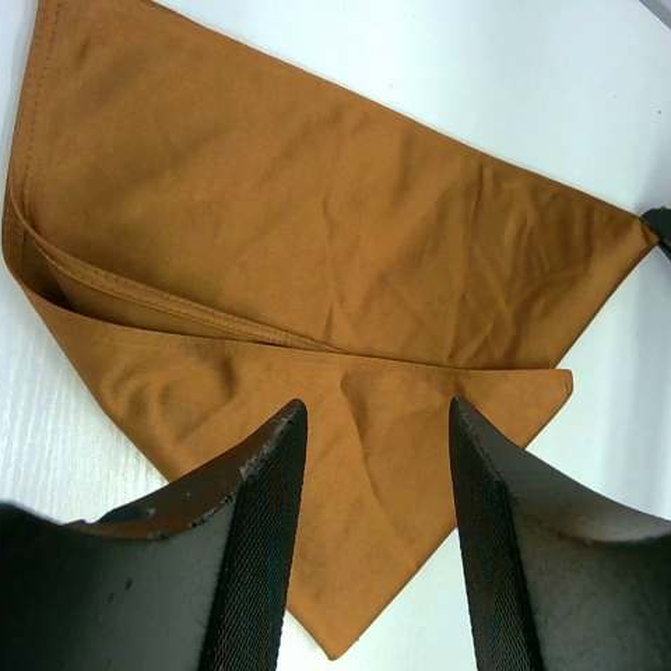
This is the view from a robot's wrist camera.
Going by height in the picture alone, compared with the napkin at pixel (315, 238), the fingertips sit lower.
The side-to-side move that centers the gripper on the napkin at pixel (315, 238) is 3.1 centimetres to the left.
